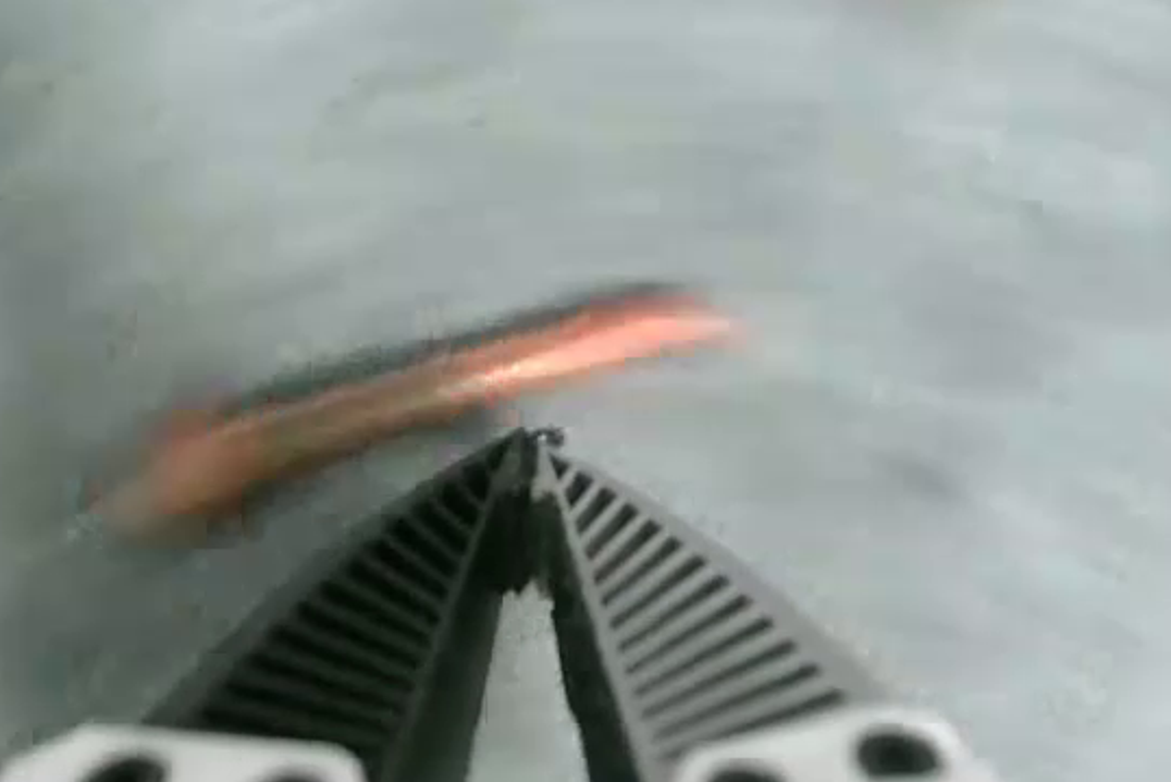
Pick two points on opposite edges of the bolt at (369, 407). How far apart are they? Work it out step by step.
Real span ≈ 8.6 cm
Endpoints: (108, 495), (692, 300)
Apparent span = √((692 - 108)² + (495 - 300)²) = 616 px
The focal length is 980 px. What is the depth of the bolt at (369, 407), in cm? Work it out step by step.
Distance from the camera = focal length · real span / apparent span = 980 · 8.6 / 616 = 13.7 cm
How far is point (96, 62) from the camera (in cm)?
14.3
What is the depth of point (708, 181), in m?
0.135
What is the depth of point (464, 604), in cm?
10.0
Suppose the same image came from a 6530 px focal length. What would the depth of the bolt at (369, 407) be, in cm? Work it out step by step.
Distance from the camera = focal length · real span / apparent span = 6530 · 8.6 / 616 = 91.2 cm
